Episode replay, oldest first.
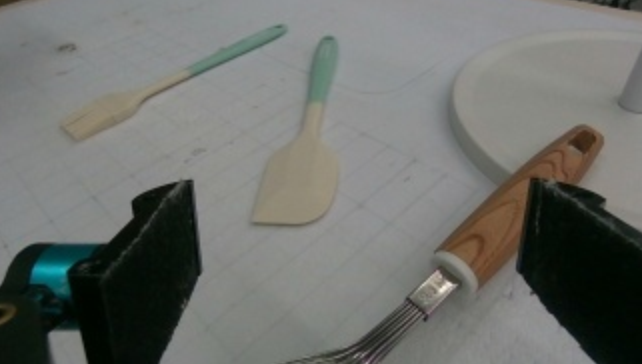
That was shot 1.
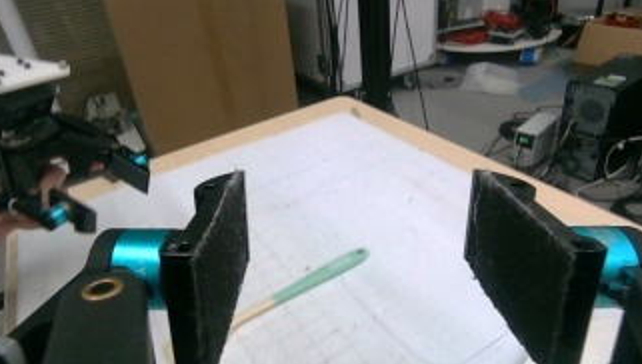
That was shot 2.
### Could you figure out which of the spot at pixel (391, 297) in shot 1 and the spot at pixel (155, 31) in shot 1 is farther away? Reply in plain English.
The spot at pixel (155, 31) in shot 1 is further away.

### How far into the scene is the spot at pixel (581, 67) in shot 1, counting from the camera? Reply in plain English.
286 mm, roughly.

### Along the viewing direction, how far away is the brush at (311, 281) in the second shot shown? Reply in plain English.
The brush at (311, 281) in the second shot shown sits about 410 mm away.

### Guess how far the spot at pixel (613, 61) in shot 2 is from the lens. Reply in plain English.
Maybe 1615 mm.

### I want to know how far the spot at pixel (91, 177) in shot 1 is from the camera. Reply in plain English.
Roughly 258 mm from the viewpoint.

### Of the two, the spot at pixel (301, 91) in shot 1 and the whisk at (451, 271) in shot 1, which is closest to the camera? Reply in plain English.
The whisk at (451, 271) in shot 1 is closer to the camera.

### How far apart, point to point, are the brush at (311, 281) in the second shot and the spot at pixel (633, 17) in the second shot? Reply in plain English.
Best guess: 2684 mm.

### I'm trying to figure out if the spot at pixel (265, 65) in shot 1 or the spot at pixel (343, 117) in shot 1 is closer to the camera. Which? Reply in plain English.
The spot at pixel (343, 117) in shot 1, by the look of it.

